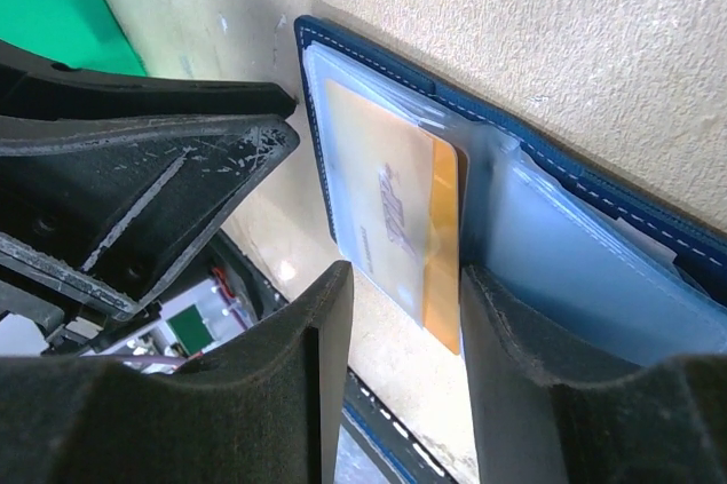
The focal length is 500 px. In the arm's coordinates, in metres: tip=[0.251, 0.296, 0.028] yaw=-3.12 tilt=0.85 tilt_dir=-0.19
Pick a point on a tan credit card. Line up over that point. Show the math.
Tan credit card: at (396, 164)
Going straight down, the gripper lands at: (421, 257)
Gap right in the image: about -0.010 m
Gap up in the image: about 0.029 m
Image right, in the arm's axes = (cos(yaw), sin(yaw)) = (cos(-3.12), sin(-3.12)) = (-1.000, -0.022)
Image up, in the arm's axes = (-sin(yaw), cos(yaw)) = (0.022, -1.000)
Move = gap right * image right + gap up * image up = -0.010 * (-1.000, -0.022) + 0.029 * (0.022, -1.000) = (0.011, -0.029) m
Target = tip + move = (0.251, 0.296) + (0.011, -0.029) = (0.262, 0.267) m
Distance to move = sqrt(0.011^2 + (-0.029)^2) = 0.031 m
Already lined up (within 0.02 m)? 0.031 >= 0.02, so no
